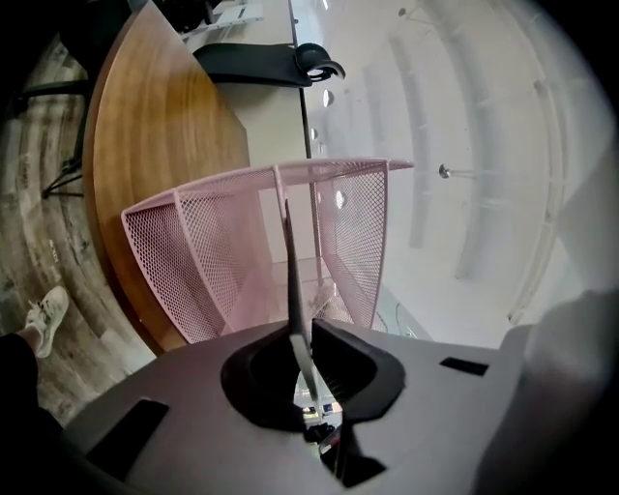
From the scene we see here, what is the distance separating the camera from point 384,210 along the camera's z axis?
0.107 metres

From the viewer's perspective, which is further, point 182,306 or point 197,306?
point 197,306

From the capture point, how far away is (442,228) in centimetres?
235.2

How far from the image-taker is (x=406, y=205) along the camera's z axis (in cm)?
309.2

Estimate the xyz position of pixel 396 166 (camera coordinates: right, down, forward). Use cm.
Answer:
(7.8, -7.3, 11.3)

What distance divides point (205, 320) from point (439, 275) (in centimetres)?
310.8

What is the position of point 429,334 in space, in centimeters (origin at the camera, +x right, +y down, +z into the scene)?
(137.6, 102.2, 124.6)

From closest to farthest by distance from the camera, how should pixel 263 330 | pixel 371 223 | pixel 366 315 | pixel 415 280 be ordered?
1. pixel 263 330
2. pixel 371 223
3. pixel 366 315
4. pixel 415 280

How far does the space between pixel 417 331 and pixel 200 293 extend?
2.220 metres

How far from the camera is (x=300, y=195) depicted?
655 millimetres

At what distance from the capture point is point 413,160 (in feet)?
8.623

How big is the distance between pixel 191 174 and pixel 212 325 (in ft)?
0.843

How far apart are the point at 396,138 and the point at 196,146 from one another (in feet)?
14.202

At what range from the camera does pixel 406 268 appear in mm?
2564

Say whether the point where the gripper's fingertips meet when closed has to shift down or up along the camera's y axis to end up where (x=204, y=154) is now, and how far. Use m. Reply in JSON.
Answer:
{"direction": "up", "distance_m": 0.240}

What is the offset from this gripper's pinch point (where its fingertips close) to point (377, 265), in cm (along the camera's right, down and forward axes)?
(5.6, -3.5, 2.1)

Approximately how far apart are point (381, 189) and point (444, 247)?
11.500ft

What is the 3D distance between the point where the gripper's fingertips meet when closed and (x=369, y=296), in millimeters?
73

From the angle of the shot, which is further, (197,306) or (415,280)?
(415,280)

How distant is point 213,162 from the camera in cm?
26.5

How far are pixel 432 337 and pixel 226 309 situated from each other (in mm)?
2068

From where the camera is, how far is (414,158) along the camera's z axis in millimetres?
2585

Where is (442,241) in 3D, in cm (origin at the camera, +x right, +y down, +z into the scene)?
(271.3, -10.9, 239.7)

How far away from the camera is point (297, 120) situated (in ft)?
1.770

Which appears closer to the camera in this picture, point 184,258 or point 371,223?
point 371,223

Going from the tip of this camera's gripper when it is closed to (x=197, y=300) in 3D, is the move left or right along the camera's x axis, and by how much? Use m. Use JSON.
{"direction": "left", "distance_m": 0.177}

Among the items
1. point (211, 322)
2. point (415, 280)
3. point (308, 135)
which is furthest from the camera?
point (415, 280)
